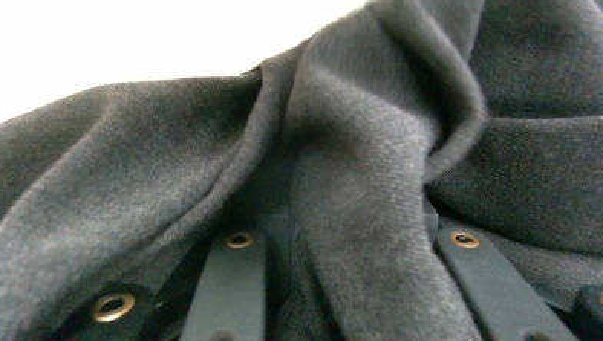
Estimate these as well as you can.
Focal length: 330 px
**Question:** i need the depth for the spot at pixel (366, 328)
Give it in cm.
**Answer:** 6.1

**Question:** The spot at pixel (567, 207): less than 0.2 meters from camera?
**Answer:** Yes.

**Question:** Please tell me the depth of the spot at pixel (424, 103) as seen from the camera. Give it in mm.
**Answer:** 82

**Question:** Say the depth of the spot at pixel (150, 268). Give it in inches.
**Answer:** 3.0

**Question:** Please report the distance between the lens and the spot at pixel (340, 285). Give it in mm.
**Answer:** 66

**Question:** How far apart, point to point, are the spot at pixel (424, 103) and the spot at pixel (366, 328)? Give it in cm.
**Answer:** 5.4

